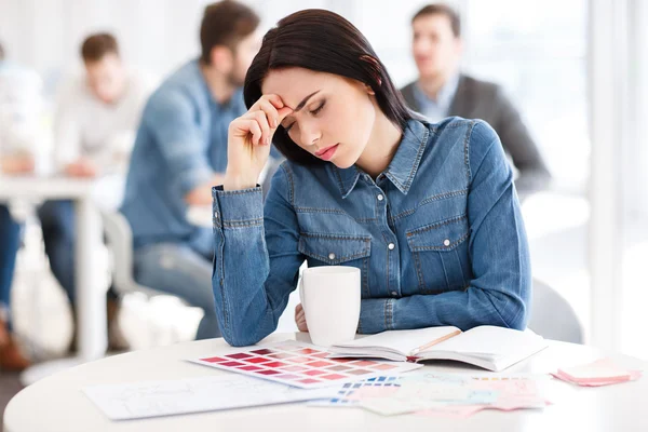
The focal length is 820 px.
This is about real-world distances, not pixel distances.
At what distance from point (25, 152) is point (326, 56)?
2.98 metres

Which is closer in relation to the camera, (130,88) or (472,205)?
(472,205)

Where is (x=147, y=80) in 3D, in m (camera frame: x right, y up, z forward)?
(-0.95, 0.73, 4.41)

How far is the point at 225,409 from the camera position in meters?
0.88

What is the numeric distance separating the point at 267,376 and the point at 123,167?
128 inches

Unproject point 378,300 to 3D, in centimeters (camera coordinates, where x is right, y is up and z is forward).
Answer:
(9, -13, 130)

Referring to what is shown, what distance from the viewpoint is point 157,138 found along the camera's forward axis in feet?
9.48

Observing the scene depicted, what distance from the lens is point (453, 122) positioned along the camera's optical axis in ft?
4.64

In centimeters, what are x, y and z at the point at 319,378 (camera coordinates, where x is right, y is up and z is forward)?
(-1, -20, 99)

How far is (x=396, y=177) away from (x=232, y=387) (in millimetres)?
526

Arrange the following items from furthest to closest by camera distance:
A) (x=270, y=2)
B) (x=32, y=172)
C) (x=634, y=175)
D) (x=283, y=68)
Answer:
(x=270, y=2)
(x=32, y=172)
(x=634, y=175)
(x=283, y=68)

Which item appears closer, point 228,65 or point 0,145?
point 228,65

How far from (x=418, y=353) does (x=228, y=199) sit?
0.39 meters

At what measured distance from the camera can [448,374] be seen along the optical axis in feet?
3.31

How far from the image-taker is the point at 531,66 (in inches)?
132

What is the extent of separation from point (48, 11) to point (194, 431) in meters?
6.73

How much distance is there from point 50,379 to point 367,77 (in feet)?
2.23

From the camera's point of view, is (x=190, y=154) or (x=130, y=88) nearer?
(x=190, y=154)

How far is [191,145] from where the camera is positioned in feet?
9.18

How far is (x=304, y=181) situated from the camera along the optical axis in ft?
4.66

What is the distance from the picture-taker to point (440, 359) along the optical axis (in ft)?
3.48

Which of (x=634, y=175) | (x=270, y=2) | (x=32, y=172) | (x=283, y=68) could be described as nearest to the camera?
(x=283, y=68)

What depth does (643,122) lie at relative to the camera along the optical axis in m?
2.71
